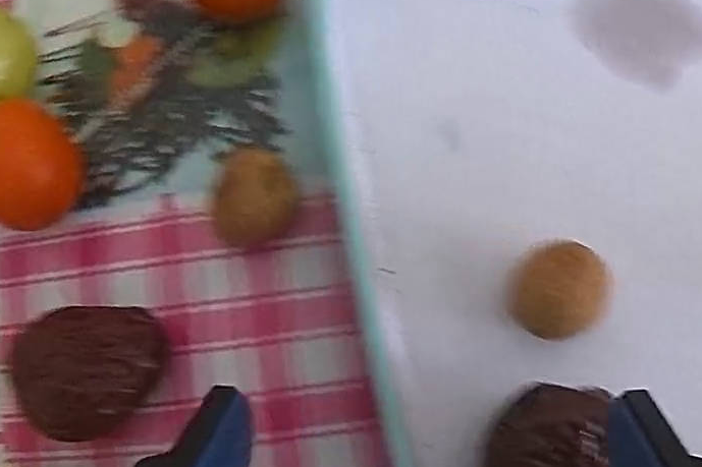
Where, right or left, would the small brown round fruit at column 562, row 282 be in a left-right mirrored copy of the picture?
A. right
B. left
B.
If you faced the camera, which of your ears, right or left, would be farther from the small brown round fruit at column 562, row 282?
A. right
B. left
A.
